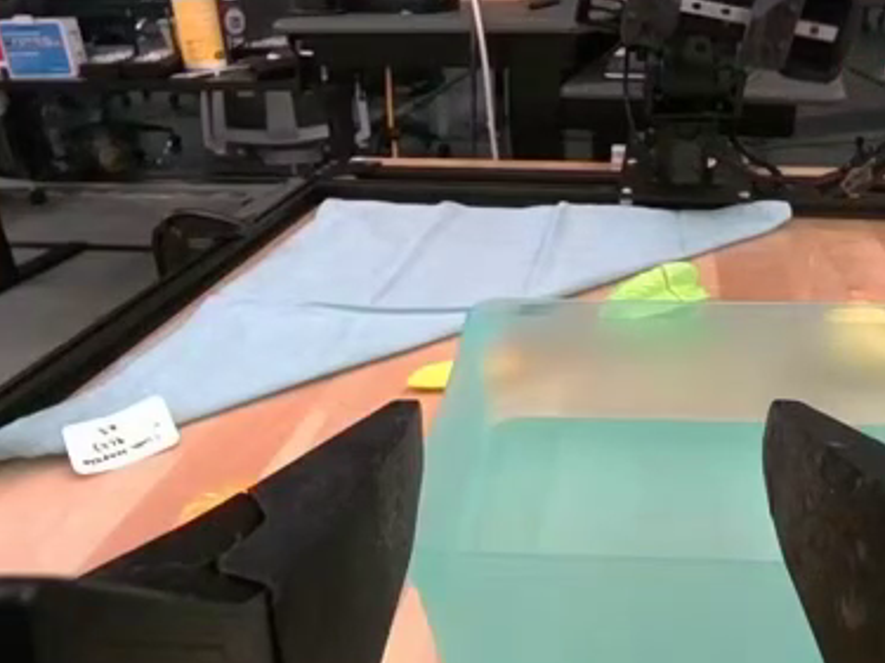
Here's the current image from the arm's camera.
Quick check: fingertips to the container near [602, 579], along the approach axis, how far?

9.0 cm

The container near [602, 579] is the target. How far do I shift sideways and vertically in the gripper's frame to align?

1.2 cm to the right, 10.0 cm down

